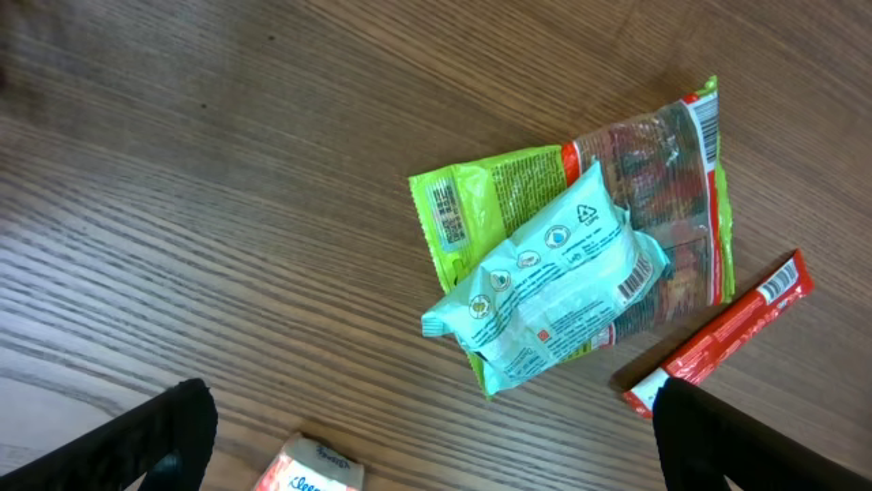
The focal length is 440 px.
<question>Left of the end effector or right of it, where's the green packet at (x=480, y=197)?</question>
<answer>right</answer>
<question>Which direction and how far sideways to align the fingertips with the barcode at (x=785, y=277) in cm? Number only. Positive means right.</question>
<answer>23.5</answer>
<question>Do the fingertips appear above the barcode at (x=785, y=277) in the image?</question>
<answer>no</answer>
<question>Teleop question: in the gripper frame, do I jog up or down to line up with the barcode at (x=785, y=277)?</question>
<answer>down</answer>
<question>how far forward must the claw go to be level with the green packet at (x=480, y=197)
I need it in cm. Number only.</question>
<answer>15.2</answer>
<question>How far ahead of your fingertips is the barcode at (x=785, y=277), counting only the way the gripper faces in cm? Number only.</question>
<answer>18.6</answer>
